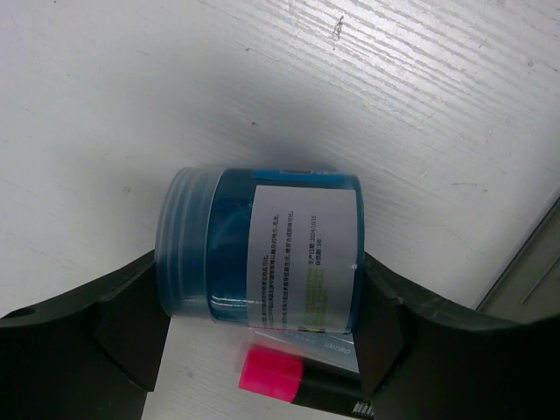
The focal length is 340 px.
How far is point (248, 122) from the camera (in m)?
0.159
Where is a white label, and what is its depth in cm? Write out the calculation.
Location: (304, 227)
Edges: (297, 329), (306, 188)
Size in the image = √((306 - 297)² + (329 - 188)²) = 141 px
Physical size ≈ 4.9 cm
Depth = focal length · physical size / size in the image = 340 · 4.9 / 141 = 11.8 cm
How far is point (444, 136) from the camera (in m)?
0.152
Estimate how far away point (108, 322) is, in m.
0.086
